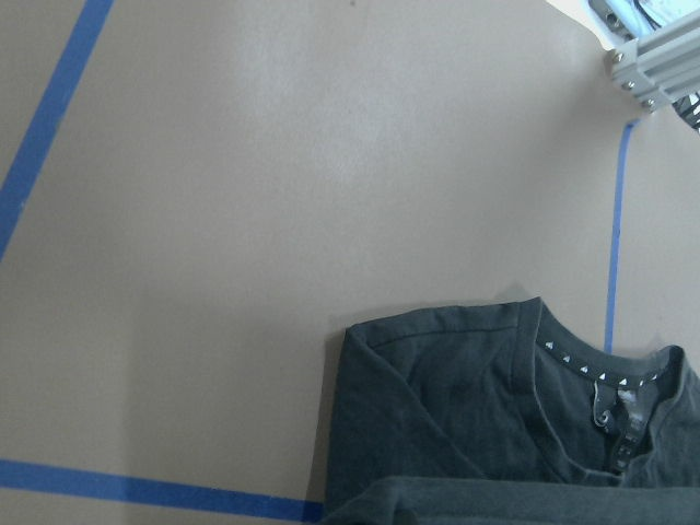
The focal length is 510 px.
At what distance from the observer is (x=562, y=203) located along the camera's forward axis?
1.287ft

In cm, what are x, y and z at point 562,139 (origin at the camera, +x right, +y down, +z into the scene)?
(16.8, -10.0, 40.3)

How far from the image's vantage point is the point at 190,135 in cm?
24.8

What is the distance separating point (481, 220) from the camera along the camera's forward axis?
13.55 inches

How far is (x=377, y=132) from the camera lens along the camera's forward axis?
0.308m

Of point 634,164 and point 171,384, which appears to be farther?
point 634,164

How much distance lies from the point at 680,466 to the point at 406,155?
1.164 ft

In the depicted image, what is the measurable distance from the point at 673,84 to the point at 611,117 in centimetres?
5.7

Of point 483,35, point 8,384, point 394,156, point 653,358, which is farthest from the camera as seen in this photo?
point 653,358

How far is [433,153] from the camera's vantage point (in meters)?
0.330

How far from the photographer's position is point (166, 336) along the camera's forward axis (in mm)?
229

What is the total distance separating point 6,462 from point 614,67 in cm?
50.5

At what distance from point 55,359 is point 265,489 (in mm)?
111

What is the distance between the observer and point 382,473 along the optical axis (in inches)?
10.69

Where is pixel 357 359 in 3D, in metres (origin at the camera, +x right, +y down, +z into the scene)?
(0.004, 0.050, 0.272)

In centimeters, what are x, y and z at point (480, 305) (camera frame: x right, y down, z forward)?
(8.4, 2.6, 33.0)

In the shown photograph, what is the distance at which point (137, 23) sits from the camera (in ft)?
0.794

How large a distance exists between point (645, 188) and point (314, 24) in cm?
33.7

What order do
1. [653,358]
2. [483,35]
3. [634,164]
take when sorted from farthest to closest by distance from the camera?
[634,164] → [653,358] → [483,35]

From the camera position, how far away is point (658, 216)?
0.463 metres

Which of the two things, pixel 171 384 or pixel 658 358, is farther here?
pixel 658 358

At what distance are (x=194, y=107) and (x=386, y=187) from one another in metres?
0.117
